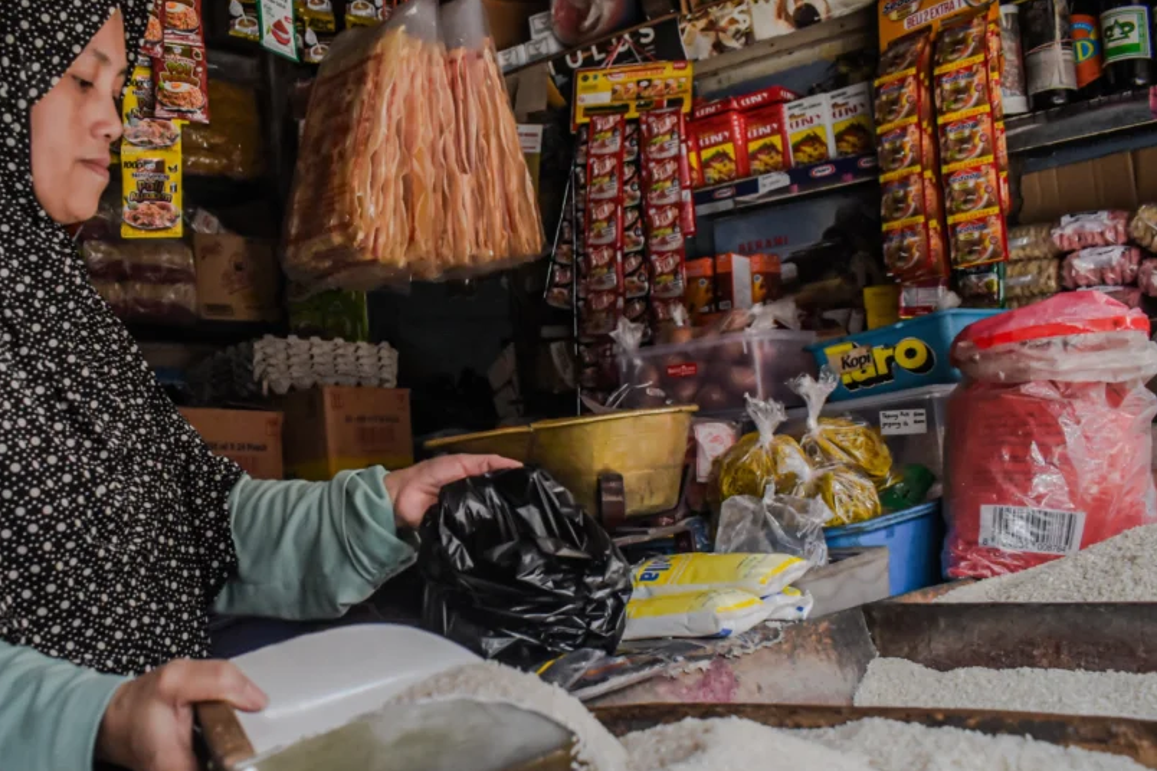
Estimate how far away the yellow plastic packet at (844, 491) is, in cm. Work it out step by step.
Edges: (807, 495), (879, 495)
Real size ~ 15.9 cm
Size in pixels = 879 - 807 = 72 px
Focal length ~ 1040 px
Distance from the camera = focal length * real size / size in pixels = 1040 * 15.9 / 72 = 229.7 cm
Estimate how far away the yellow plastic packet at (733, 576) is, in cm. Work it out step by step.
Edges: (632, 570), (811, 567)
Real size ~ 31.6 cm
Size in pixels = sqrt((811 - 632)**2 + (570 - 567)**2) = 179 px
Distance from the camera = focal length * real size / size in pixels = 1040 * 31.6 / 179 = 183.6 cm
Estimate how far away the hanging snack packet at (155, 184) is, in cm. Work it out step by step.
Edges: (151, 149), (152, 238)
Real size ~ 24.9 cm
Size in pixels = sqrt((152 - 151)**2 + (238 - 149)**2) = 89 px
Distance from the camera = focal length * real size / size in pixels = 1040 * 24.9 / 89 = 291.0 cm
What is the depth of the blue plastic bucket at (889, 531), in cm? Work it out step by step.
Edges: (830, 557), (943, 528)
Real size ~ 27.2 cm
Size in pixels = sqrt((943 - 830)**2 + (557 - 528)**2) = 117 px
Distance from the camera = focal length * real size / size in pixels = 1040 * 27.2 / 117 = 241.8 cm
